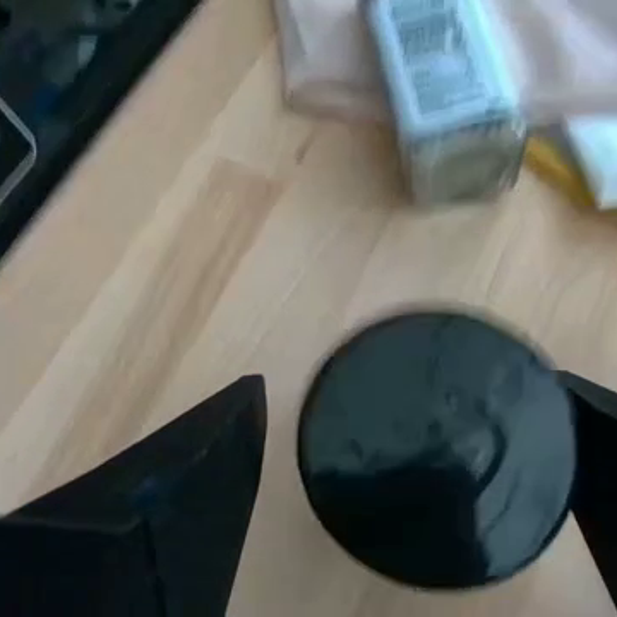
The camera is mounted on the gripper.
The horizontal offset in the image from the tool tip to the dark lid @ column 437, row 441 is 3 mm to the right.
The dark lid @ column 437, row 441 lies at roughly 84 mm from the camera.
